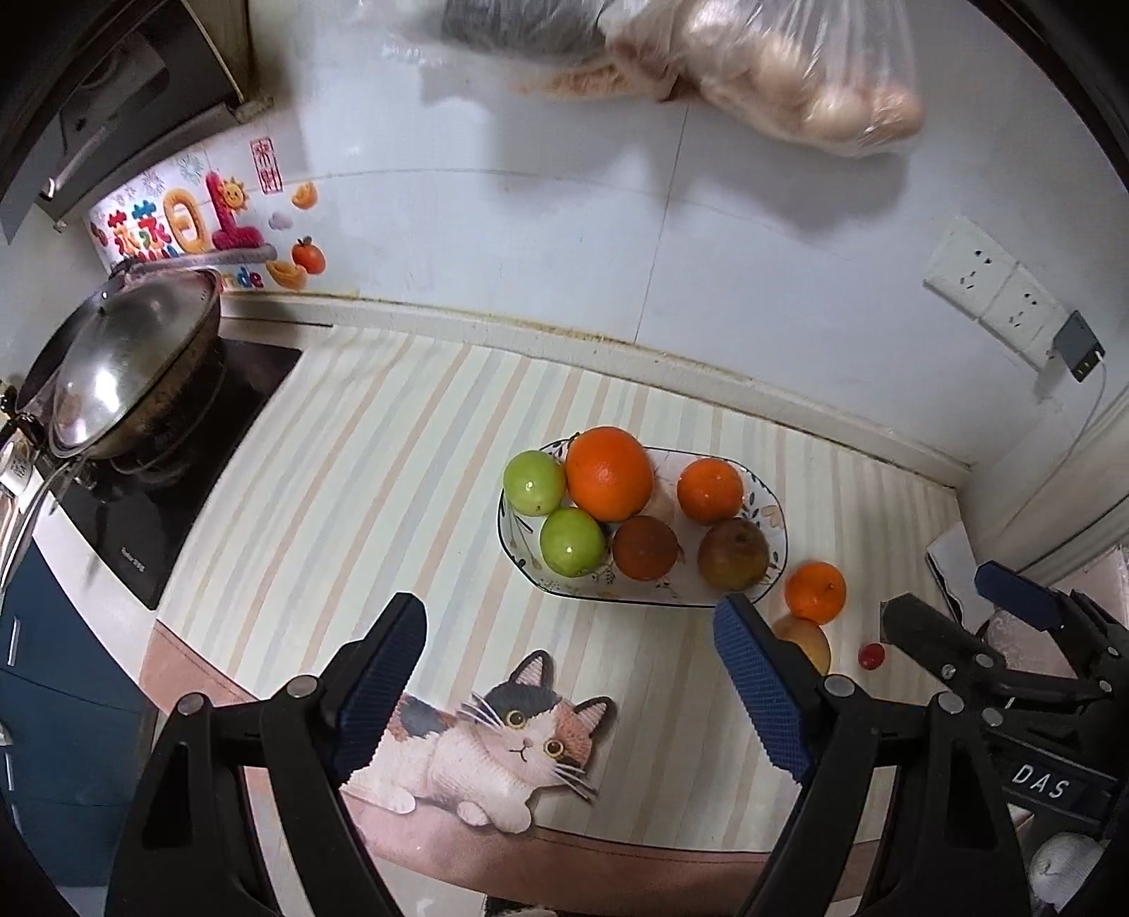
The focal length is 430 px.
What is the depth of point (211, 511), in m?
0.38
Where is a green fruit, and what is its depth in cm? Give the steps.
Location: (574, 546)
Endpoints: (554, 511), (588, 572)
Span in pixels = √((588 - 554)² + (572 - 511)²) = 70 px
True span ≈ 5.7 cm
Depth = focal length × true span / span in pixels = 430 × 5.7 / 70 = 35.0 cm
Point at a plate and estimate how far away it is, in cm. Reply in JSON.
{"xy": [684, 587], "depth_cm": 37.3}
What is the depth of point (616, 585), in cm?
36.9
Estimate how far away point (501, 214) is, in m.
0.37
